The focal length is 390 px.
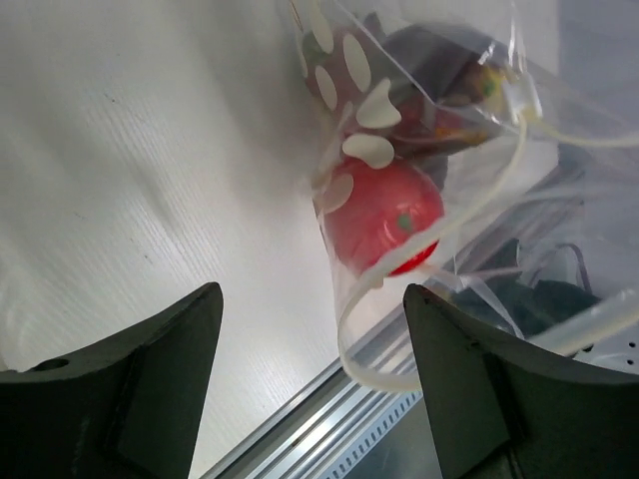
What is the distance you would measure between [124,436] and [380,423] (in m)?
0.491

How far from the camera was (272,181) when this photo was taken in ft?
1.057

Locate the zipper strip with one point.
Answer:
[346, 311]

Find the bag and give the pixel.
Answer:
(419, 150)

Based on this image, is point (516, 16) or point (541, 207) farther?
point (541, 207)

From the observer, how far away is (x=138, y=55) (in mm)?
244

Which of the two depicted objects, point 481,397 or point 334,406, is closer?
point 481,397

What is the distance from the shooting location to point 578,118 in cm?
59.3

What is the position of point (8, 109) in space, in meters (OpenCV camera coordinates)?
(-0.174, -0.075, 0.215)

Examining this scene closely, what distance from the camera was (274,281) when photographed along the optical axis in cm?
35.0

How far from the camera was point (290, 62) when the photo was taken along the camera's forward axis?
30.4 centimetres

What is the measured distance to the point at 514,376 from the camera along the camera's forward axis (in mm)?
70

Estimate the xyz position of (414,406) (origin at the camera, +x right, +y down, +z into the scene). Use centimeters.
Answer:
(13.2, 23.0, 54.4)

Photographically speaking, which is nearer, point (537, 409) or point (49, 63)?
point (537, 409)

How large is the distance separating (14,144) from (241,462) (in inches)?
13.22

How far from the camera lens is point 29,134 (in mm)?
223

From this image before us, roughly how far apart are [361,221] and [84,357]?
16.8cm

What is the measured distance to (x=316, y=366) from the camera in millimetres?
410

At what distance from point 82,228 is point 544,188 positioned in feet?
2.048
